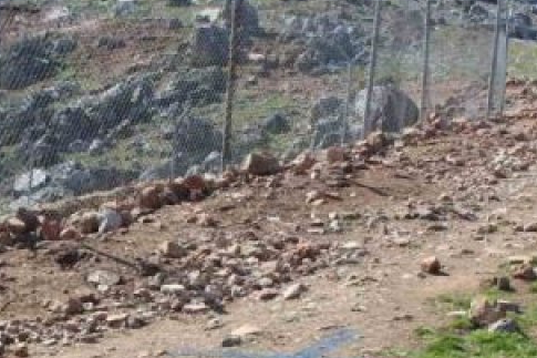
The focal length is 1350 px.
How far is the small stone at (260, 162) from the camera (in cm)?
994.5
